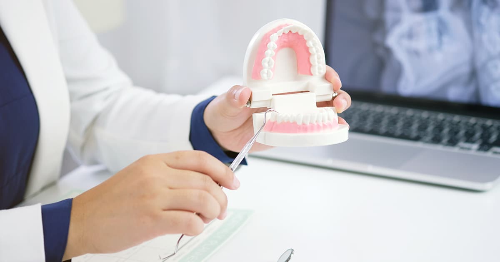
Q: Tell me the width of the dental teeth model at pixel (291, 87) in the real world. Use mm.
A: 69
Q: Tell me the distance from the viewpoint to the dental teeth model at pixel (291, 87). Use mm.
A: 716
